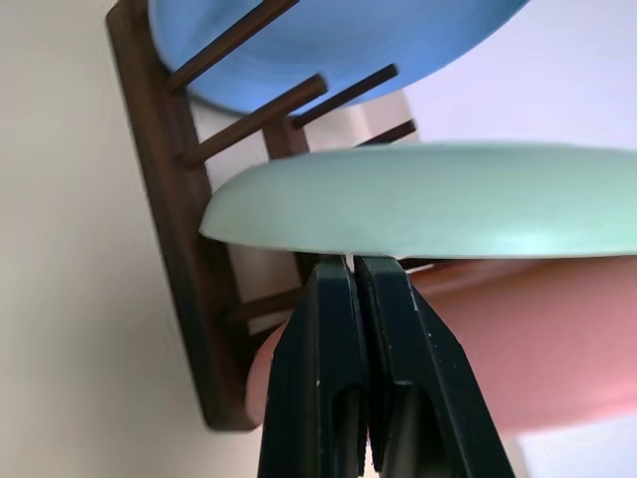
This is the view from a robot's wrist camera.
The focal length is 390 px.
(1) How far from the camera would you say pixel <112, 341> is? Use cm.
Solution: About 15 centimetres
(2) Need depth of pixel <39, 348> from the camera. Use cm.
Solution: About 13 centimetres
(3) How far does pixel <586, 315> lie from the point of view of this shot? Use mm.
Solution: About 90 millimetres
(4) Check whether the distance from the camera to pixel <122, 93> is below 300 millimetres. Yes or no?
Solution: Yes
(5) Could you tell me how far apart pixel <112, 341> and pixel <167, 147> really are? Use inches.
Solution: About 4 inches
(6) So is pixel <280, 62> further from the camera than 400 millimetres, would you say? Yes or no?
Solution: No
